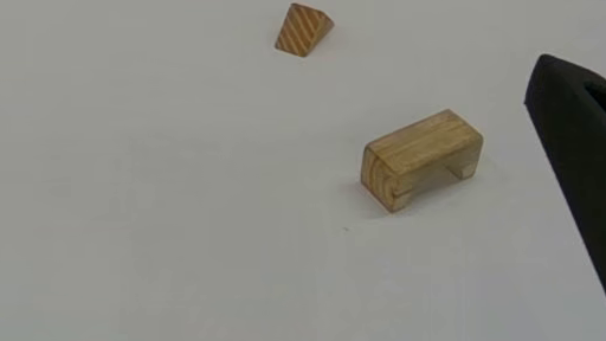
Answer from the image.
(1) For the spot at <434, 338> and the spot at <191, 108>, which is farther from the camera?
Solution: the spot at <191, 108>
(2) Using depth, how far is the spot at <391, 226> from the spot at <356, 162>?
Solution: roughly 0.051 metres
(3) Which one is more in the foreground, the spot at <521, 34> or the spot at <28, 219>?
Solution: The spot at <28, 219>, by the look of it.
